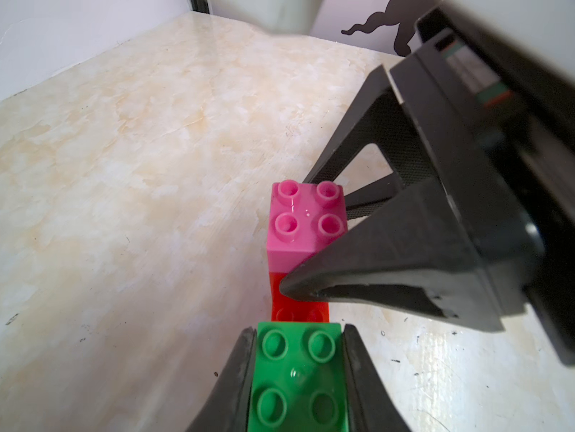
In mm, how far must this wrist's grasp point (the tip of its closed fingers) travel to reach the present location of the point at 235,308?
104

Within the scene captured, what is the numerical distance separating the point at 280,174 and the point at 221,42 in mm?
345

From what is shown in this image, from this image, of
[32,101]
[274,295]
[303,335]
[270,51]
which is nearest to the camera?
[303,335]

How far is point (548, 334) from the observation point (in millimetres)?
51

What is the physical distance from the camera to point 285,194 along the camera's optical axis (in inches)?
3.97

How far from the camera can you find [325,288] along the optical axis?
9.2 cm

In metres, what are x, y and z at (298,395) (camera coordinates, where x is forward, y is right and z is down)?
(0.074, 0.003, 0.050)

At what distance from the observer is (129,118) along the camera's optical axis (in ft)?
1.04

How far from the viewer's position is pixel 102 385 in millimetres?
163

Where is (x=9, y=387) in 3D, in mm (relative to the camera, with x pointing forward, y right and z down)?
(162, -178, 102)

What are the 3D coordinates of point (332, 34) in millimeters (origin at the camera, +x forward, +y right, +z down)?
(538, 105, -391)

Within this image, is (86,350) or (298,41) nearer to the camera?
(86,350)

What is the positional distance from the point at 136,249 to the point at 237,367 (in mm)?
191

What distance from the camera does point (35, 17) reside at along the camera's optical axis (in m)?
0.38

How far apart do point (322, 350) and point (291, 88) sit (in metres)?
0.36

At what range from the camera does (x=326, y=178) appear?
108 millimetres

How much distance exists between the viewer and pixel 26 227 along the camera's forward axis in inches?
8.90

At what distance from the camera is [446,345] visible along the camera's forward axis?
17.8cm

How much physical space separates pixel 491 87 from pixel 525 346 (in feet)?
0.70

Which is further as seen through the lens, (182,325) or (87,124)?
(87,124)

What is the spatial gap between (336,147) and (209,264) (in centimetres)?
15.6

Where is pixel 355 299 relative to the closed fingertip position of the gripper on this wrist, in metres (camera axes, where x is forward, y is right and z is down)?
(0.003, 0.026, -0.015)

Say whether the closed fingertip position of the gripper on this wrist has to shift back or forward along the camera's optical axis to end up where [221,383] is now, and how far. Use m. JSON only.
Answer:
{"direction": "back", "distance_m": 0.034}

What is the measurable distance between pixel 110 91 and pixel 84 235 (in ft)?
0.79

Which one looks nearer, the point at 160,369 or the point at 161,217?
the point at 160,369

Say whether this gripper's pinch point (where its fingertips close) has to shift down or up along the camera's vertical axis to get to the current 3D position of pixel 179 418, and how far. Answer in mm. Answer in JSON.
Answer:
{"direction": "down", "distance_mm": 70}

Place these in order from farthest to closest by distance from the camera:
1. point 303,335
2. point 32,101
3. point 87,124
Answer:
1. point 32,101
2. point 87,124
3. point 303,335
